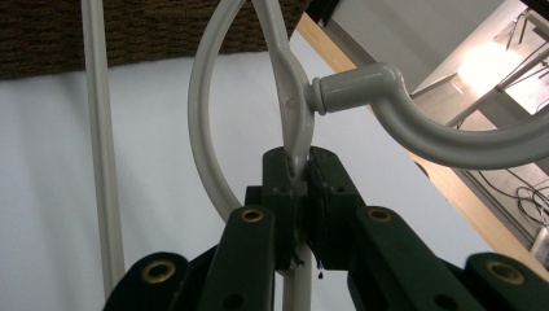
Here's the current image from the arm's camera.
Okay, point (354, 21) versus point (135, 154): which one's closer to the camera?
Point (135, 154).
Okay, point (497, 33) versus point (71, 123): which one's closer to the camera?
Point (71, 123).
Okay, point (311, 198) versus point (510, 176): which one's closer to the camera?
Point (311, 198).
How far away from the viewer does point (531, 75) sit, in m? Roughly is fine.
Roughly 1.6 metres.
